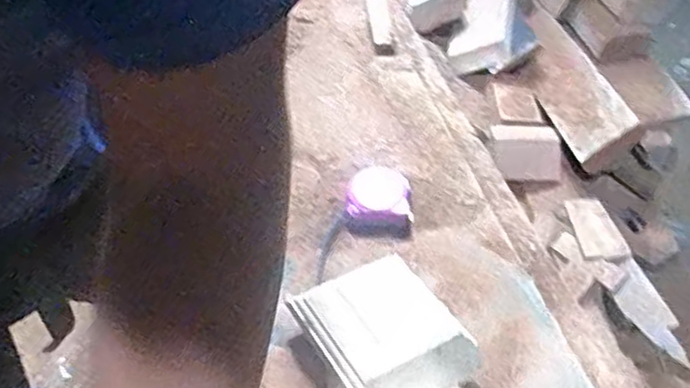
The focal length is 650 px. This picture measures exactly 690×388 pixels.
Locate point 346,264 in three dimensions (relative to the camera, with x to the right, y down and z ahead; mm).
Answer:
(3, 72, 680)

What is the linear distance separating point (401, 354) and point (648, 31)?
87.1 cm

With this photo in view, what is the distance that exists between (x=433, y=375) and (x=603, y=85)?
2.297 feet

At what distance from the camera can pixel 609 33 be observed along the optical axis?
110.2 cm

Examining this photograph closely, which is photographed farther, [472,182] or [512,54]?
[512,54]

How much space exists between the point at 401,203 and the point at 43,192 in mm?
339

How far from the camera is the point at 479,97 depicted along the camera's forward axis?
1.117 metres

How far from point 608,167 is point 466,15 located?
0.373m

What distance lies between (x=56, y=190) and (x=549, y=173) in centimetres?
74.2

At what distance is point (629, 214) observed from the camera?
115.6 cm

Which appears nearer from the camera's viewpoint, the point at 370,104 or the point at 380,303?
the point at 380,303

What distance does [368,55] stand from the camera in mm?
1009

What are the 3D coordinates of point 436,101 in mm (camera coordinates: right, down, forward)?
(133, -135, 934)

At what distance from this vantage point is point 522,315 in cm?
61.4

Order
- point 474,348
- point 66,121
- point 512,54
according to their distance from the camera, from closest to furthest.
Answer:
1. point 66,121
2. point 474,348
3. point 512,54

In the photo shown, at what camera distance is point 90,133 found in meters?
0.478

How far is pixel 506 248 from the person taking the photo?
683mm

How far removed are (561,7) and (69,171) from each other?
0.969m

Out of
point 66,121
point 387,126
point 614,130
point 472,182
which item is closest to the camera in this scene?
point 66,121

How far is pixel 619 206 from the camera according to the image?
1161mm

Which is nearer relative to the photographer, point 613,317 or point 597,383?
point 597,383

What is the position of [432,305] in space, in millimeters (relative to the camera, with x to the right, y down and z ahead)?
(78, 97, 571)

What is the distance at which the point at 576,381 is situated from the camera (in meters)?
0.554
